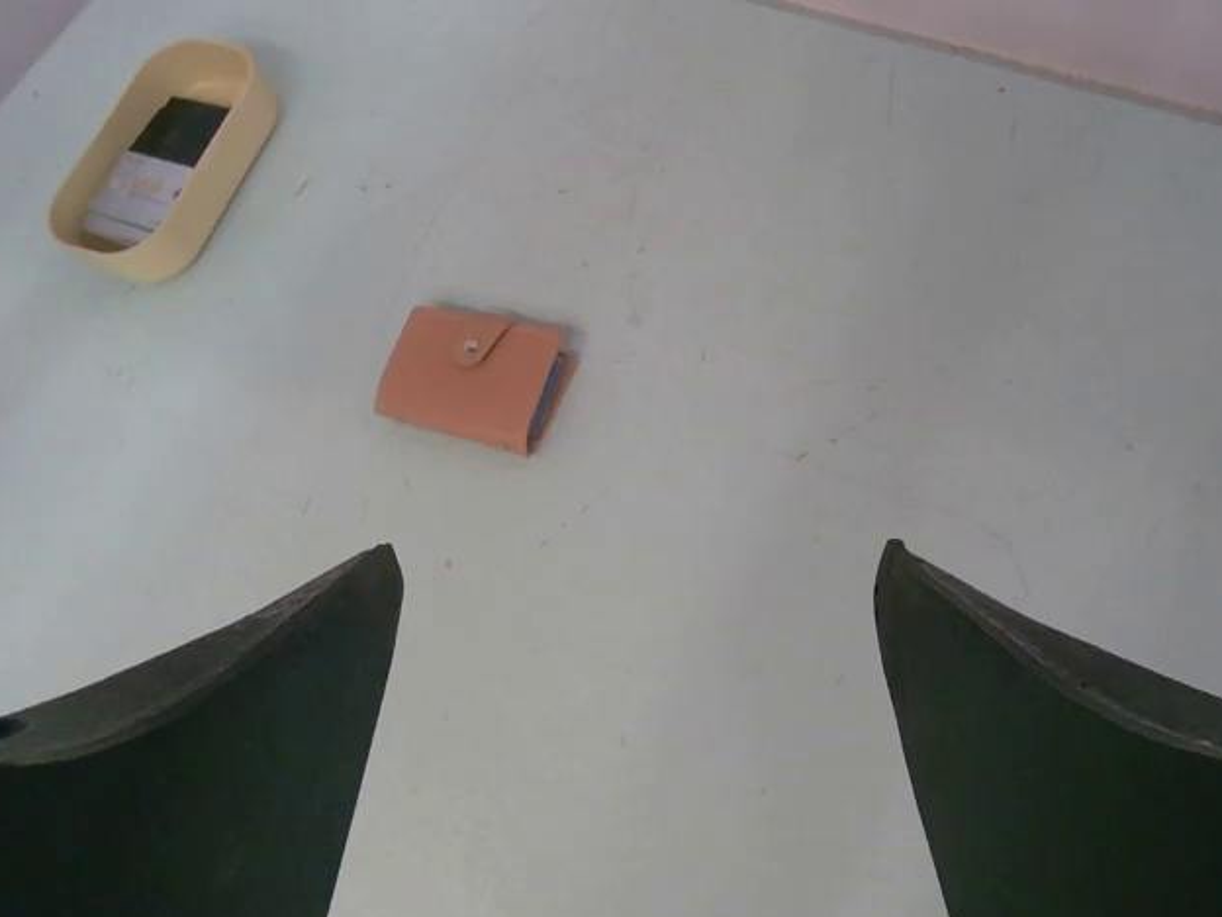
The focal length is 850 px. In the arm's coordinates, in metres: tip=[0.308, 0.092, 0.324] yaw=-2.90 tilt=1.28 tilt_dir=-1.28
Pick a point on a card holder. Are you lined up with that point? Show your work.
Card holder: at (478, 371)
Spot straight below the gripper: (734, 726)
Gap right in the picture ≈ -0.144 m
Gap up in the picture ≈ 0.205 m
Picture right, in the arm's axes = (cos(yaw), sin(yaw)) = (cos(-2.90), sin(-2.90)) = (-0.971, -0.239)
Picture up, in the arm's axes = (-sin(yaw), cos(yaw)) = (0.239, -0.971)
Move = gap right × picture right + gap up × picture up = -0.144 × (-0.971, -0.239) + 0.205 × (0.239, -0.971) = (0.189, -0.165) m
New position = tip + move = (0.308, 0.092) + (0.189, -0.165) = (0.497, -0.073) m
Length of the move = √(0.189² + (-0.165)²) = 0.251 m
Lined up (within 0.02 m)? 0.251 ≥ 0.02, so no
